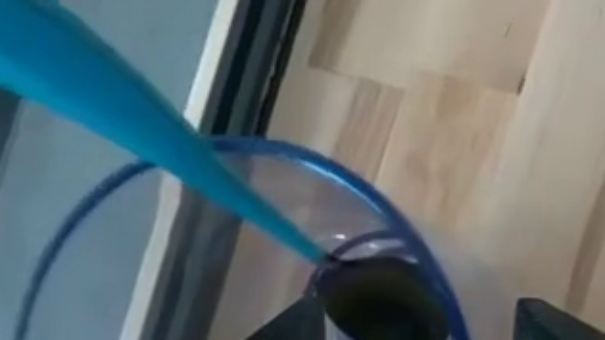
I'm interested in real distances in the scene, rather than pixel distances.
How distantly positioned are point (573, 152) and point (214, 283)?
0.152 m

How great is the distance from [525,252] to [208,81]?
0.142m

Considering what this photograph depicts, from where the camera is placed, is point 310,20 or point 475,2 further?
point 310,20

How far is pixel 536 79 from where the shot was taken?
223 mm

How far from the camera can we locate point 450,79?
23.6 centimetres

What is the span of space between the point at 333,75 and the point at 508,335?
0.400ft

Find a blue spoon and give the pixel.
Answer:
(35, 47)

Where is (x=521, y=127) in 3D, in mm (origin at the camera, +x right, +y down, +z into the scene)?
(80, -15, 223)

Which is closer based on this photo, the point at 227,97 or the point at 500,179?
the point at 500,179

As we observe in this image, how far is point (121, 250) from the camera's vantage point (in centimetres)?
29.2

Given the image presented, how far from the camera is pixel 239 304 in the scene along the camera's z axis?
261mm

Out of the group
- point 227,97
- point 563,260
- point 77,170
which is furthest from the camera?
point 77,170

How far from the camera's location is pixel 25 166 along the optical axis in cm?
141.9

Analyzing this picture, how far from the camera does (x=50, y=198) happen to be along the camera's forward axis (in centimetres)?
138.4

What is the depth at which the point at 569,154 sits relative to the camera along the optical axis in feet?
0.705

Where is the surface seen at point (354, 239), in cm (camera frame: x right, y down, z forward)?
(2.1, 2.7, 24.0)

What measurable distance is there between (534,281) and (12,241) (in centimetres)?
139.9

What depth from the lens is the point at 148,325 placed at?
10.22 inches
